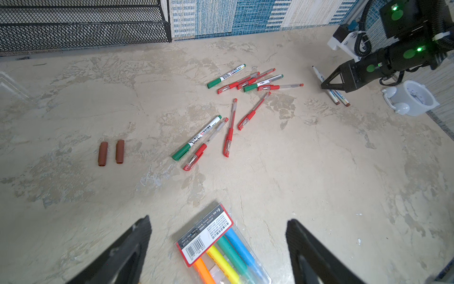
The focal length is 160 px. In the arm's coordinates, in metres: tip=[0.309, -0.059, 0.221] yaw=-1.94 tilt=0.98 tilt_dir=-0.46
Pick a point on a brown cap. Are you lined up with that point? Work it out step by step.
Brown cap: pixel (103, 148)
Going straight down, the gripper lands at: (200, 231)
Gap right in the image ≈ -0.186 m
Gap up in the image ≈ 0.127 m
Image right, in the arm's axes = (cos(yaw), sin(yaw)) = (cos(-1.94), sin(-1.94)) = (-0.361, -0.933)
Image up, in the arm's axes = (-sin(yaw), cos(yaw)) = (0.933, -0.361)
Move = gap right * image right + gap up * image up = -0.186 * (-0.361, -0.933) + 0.127 * (0.933, -0.361) = (0.186, 0.128) m
New position = tip + move = (0.309, -0.059) + (0.186, 0.128) = (0.495, 0.069) m
Distance to move = sqrt(0.186^2 + 0.128^2) = 0.226 m
Lined up (within 0.02 m)? 0.226 >= 0.02, so no
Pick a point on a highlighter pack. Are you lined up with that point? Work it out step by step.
Highlighter pack: pixel (215, 250)
Going straight down, the gripper lands at: (200, 231)
Gap right in the image ≈ 0.026 m
Gap up in the image ≈ -0.025 m
Image right, in the arm's axes = (cos(yaw), sin(yaw)) = (cos(-1.94), sin(-1.94)) = (-0.361, -0.933)
Image up, in the arm's axes = (-sin(yaw), cos(yaw)) = (0.933, -0.361)
Move = gap right * image right + gap up * image up = 0.026 * (-0.361, -0.933) + (-0.025) * (0.933, -0.361) = (-0.033, -0.015) m
New position = tip + move = (0.309, -0.059) + (-0.033, -0.015) = (0.276, -0.074) m
Distance to move = sqrt((-0.033)^2 + (-0.015)^2) = 0.036 m
Lined up (within 0.02 m)? 0.036 >= 0.02, so no
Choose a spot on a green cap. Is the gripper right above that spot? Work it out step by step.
Green cap: pixel (177, 156)
Going straight down, the gripper lands at: (200, 231)
Gap right in the image ≈ -0.050 m
Gap up in the image ≈ 0.121 m
Image right, in the arm's axes = (cos(yaw), sin(yaw)) = (cos(-1.94), sin(-1.94)) = (-0.361, -0.933)
Image up, in the arm's axes = (-sin(yaw), cos(yaw)) = (0.933, -0.361)
Move = gap right * image right + gap up * image up = -0.050 * (-0.361, -0.933) + 0.121 * (0.933, -0.361) = (0.131, 0.003) m
New position = tip + move = (0.309, -0.059) + (0.131, 0.003) = (0.440, -0.056) m
Distance to move = sqrt(0.131^2 + 0.003^2) = 0.131 m
Lined up (within 0.02 m)? 0.131 >= 0.02, so no
